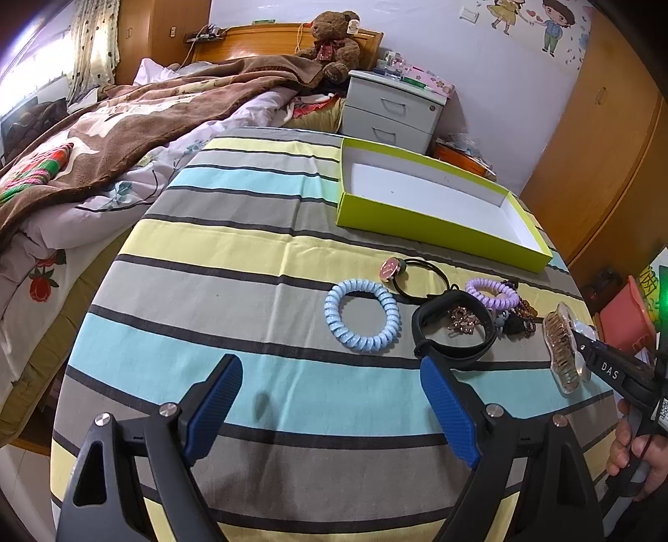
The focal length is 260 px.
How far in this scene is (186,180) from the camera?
23.4 cm

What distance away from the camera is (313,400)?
132 mm

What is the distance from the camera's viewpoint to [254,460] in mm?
105

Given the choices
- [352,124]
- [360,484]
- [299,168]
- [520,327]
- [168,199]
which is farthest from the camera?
[352,124]

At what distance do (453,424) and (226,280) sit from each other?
0.523 feet

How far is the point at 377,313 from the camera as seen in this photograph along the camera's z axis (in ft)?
0.58

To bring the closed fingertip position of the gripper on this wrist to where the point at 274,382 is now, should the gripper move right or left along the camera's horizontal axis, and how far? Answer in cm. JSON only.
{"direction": "left", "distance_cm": 3.1}

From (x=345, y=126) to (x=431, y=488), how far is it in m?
1.17

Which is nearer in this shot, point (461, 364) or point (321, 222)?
point (461, 364)

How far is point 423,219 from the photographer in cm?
20.9

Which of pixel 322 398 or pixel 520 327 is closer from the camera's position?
pixel 322 398

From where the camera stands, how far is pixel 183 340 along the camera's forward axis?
13.7 cm

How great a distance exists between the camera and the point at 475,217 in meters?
0.29

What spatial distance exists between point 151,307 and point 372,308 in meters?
0.15

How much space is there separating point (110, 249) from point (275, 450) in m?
0.47

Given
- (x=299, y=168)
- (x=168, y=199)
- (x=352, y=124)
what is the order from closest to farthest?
(x=168, y=199) → (x=299, y=168) → (x=352, y=124)

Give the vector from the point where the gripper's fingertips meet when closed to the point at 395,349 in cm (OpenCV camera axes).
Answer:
(4.3, 0.6, 3.1)

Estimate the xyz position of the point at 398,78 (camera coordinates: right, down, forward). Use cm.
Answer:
(30.8, -94.1, 84.3)

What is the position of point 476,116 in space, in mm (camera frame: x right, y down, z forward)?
(787, -917, 990)

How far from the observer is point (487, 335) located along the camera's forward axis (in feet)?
0.52

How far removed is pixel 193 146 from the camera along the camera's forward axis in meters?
0.41

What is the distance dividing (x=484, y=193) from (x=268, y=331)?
369 mm

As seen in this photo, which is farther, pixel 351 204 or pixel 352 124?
pixel 352 124

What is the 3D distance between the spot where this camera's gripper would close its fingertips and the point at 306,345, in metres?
0.03

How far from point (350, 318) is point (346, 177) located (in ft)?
0.60

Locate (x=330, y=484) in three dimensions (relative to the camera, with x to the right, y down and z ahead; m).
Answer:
(0.000, 0.102, 0.104)

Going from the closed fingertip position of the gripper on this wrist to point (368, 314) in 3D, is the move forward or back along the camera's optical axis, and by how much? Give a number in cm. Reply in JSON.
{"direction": "forward", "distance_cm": 4.4}
